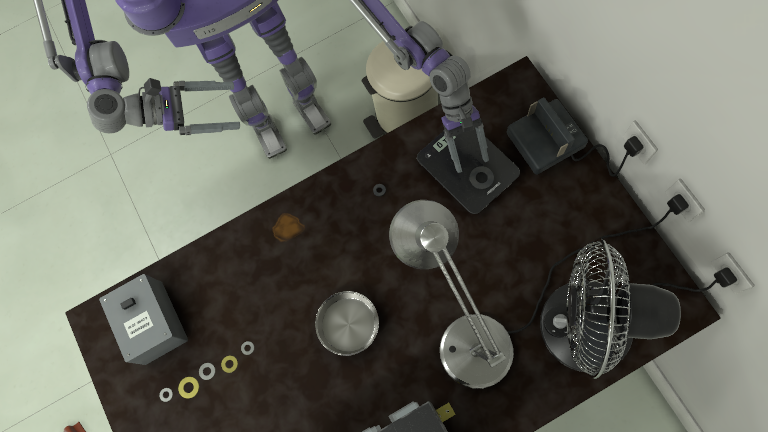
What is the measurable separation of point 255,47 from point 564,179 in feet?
5.246

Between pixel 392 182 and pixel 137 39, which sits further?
pixel 137 39

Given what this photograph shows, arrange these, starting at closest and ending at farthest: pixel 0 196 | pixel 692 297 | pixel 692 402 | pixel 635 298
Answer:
pixel 635 298
pixel 692 297
pixel 692 402
pixel 0 196

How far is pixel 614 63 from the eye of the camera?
1372 mm

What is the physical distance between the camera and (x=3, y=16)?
9.329 ft

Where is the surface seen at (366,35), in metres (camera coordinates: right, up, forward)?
(-0.073, 0.751, 2.659)

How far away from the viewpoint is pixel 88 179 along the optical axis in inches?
101.39

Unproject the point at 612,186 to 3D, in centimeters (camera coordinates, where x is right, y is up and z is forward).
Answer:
(56.5, 7.3, 158.0)

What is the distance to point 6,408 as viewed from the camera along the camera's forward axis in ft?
7.661

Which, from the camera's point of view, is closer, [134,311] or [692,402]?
[134,311]

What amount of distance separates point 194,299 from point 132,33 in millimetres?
1657

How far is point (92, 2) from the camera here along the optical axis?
9.267 ft

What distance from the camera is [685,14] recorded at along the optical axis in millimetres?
1082

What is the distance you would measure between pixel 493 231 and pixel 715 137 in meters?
0.551

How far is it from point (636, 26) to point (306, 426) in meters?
1.108

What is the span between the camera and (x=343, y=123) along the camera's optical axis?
255.1 cm

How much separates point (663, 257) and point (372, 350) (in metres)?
0.726

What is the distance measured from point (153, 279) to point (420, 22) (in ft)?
2.883

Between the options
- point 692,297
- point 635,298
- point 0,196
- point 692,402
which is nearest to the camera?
point 635,298

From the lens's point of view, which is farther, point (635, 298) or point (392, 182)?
point (392, 182)

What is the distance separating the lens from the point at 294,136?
8.376 ft

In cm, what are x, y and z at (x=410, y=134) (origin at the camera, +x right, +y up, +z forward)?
(6.9, 21.3, 166.6)

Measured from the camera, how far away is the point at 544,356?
4.845 ft
